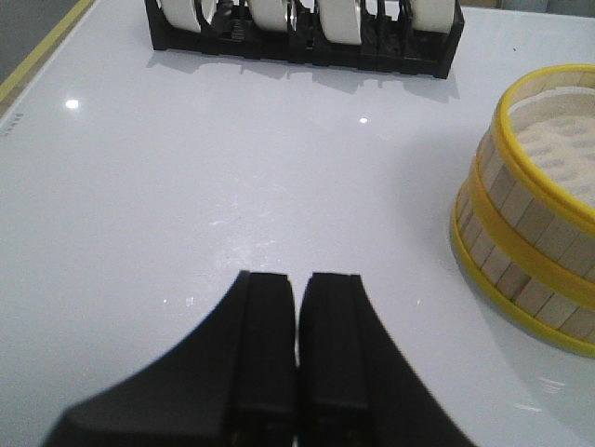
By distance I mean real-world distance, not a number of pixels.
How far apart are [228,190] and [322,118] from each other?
0.161 metres

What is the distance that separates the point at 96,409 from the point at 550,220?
12.34 inches

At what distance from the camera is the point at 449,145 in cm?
52.8

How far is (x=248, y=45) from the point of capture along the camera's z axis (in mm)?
617

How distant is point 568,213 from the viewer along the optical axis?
295 mm

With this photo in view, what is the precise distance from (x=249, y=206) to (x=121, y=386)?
0.376m

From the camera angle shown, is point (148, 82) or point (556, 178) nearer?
point (556, 178)

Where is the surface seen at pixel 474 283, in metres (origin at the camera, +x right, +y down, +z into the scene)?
(0.154, 0.070, 0.400)

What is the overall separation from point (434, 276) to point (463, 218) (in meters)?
0.058

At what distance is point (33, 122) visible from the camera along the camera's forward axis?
51.4 cm

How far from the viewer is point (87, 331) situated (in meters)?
0.354

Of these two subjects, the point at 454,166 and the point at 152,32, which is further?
the point at 152,32

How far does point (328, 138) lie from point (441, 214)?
0.155 m

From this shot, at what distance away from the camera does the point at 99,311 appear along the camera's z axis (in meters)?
0.365

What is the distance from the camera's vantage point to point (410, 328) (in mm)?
370

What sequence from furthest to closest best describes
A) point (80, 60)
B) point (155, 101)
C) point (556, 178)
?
point (80, 60), point (155, 101), point (556, 178)

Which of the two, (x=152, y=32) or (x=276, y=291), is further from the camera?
(x=152, y=32)

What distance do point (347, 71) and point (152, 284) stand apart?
1.289 feet

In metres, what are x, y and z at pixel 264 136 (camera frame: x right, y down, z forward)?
(-0.039, -0.076, 0.520)

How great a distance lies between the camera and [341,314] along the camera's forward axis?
0.098 meters

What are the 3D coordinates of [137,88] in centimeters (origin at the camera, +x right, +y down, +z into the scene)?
(-20.0, -14.1, 56.9)

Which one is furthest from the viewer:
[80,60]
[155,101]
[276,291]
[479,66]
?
[479,66]

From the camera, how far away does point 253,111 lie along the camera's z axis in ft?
1.808
